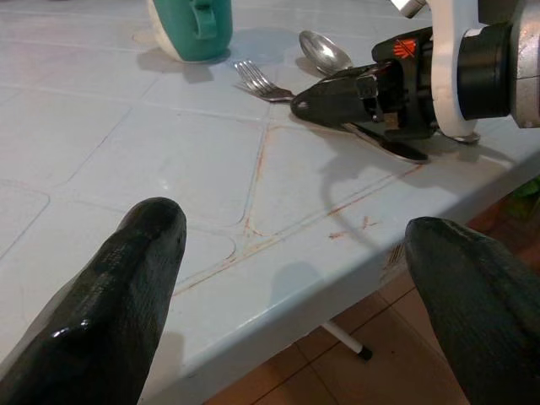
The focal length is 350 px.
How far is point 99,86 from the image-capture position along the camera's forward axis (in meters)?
0.305

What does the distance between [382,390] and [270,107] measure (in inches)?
31.17

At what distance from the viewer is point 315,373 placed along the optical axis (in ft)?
2.732

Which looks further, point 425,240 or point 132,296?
point 425,240

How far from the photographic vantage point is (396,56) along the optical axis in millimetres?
187

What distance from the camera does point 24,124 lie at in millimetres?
258

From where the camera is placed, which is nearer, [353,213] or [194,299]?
[194,299]

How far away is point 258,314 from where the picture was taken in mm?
139

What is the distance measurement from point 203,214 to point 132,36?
0.329 m

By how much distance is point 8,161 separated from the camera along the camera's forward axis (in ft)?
0.726

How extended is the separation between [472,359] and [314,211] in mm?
117

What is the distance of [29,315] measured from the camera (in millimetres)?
138

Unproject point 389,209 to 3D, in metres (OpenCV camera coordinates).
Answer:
(0.061, 0.005, 0.182)

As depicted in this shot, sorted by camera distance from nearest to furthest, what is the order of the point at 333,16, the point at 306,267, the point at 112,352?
the point at 112,352 < the point at 306,267 < the point at 333,16

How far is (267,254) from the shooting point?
161mm

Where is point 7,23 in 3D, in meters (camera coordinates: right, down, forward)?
(-0.368, -0.242, 0.472)

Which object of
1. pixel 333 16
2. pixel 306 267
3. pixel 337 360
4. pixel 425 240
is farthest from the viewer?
pixel 337 360

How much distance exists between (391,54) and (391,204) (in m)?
0.083

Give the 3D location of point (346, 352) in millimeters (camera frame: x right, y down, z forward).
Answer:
(181, 384, 859)

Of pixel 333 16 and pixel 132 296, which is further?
pixel 333 16

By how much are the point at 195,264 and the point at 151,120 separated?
145 mm

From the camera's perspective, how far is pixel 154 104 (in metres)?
0.276
